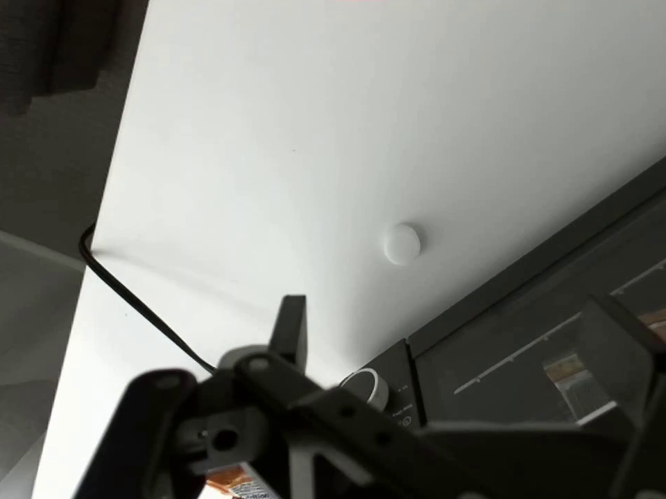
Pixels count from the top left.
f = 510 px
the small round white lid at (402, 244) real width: 3 centimetres.
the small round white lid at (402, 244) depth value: 37 centimetres.
